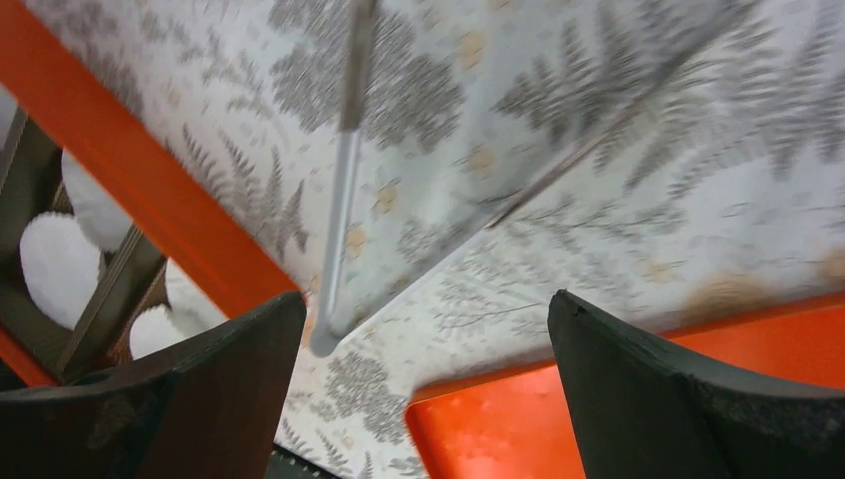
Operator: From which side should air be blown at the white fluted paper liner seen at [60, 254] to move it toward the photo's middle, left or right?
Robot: left
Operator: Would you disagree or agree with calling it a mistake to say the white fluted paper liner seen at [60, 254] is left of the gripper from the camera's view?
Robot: disagree
